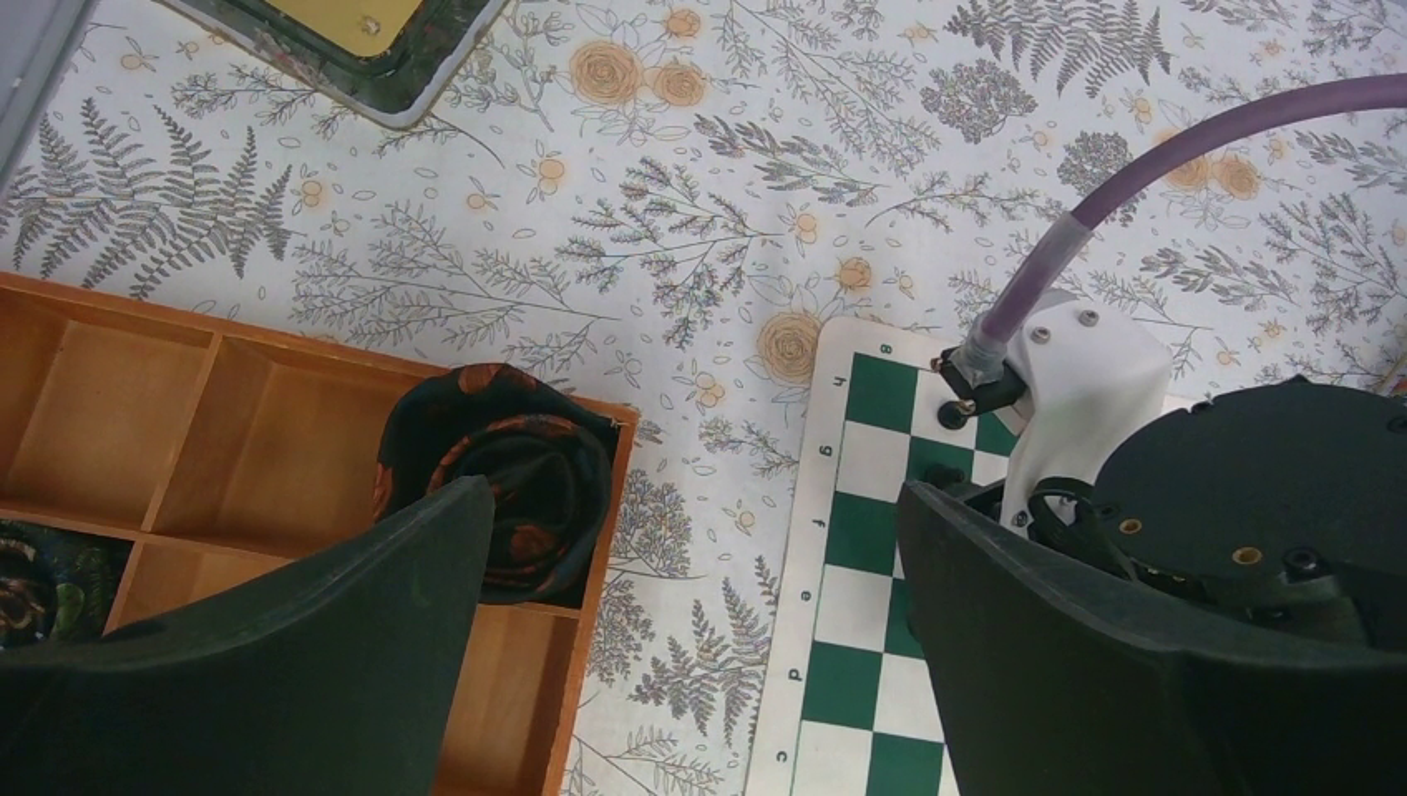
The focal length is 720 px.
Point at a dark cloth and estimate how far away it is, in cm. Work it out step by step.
Location: (485, 423)
Edges: (387, 426), (597, 537)
Span in the image = sqrt((597 - 387)^2 + (537 - 426)^2) = 238 px
True span: about 8.8 cm
Depth = focal length * true span / span in the image = 720 * 8.8 / 238 = 26.6 cm
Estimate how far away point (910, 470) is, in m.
0.372
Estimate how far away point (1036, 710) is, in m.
0.088
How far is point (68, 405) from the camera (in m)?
0.309
